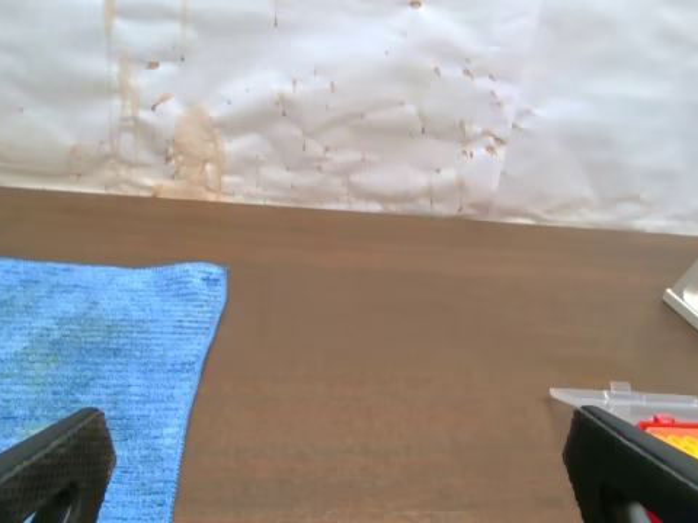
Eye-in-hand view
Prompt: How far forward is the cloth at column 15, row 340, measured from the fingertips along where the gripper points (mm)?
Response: Around 194 millimeters to go.

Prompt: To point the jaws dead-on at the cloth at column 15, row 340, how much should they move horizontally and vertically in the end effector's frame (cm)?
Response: Go 24.1 centimeters to the left and 12.9 centimeters down.

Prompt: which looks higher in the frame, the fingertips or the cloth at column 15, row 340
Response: In the frame, the cloth at column 15, row 340 appears higher than the fingertips.

